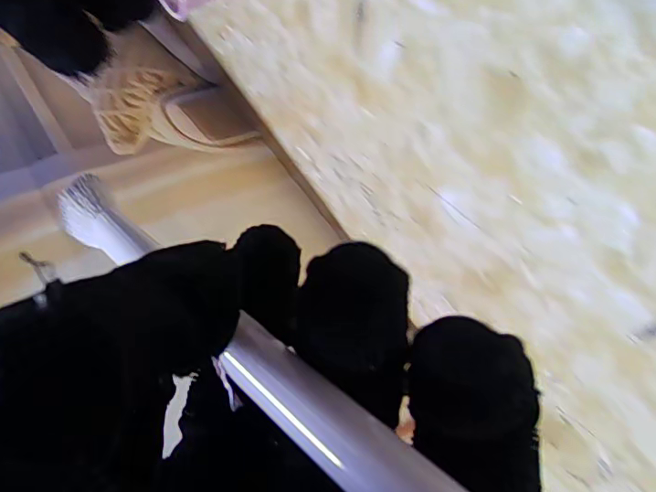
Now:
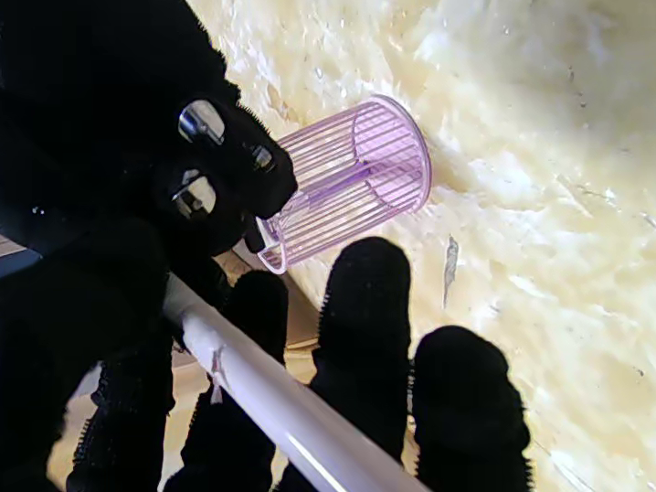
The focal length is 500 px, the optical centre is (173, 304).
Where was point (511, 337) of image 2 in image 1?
[410, 71]
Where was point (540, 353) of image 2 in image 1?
[433, 81]
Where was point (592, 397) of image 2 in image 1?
[473, 118]
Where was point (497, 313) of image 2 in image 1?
[399, 45]
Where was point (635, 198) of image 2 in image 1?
out of view
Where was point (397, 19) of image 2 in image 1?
out of view
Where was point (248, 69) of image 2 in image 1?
out of view
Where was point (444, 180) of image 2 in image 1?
out of view
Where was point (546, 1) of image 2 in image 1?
out of view
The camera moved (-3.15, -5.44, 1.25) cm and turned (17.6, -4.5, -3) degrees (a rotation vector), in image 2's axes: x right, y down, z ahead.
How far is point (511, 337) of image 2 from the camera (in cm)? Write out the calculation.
In image 1: (410, 71)
Lens distortion: small
Without the rotation = (410, 71) rotated by (-17.6, 4.5, 3) degrees = (445, 246)
Shift in y = 246 - 337 = -91 px
Pixels from centre = 246 - 304 = -58 px
Depth = (focal length * move down - pixels from centre * move ahead) / shift = (500 * (-5.44) - (-58) * 1.25) / (-91) = (-2720 - (-72.5)) / (-91) = -2647.5 / (-91) = 29.1 cm
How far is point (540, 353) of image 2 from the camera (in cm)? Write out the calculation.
In image 1: (433, 81)
Lens distortion: small
Without the rotation = (433, 81) rotated by (-17.6, 4.5, 3) degrees = (469, 256)
Shift in y = 256 - 353 = -97 px
Pixels from centre = 256 - 304 = -48 px
Depth = (focal length * move down - pixels from centre * move ahead) / shift = (500 * (-5.44) - (-48) * 1.25) / (-97) = (-2720 - (-60)) / (-97) = -2660 / (-97) = 27.4 cm
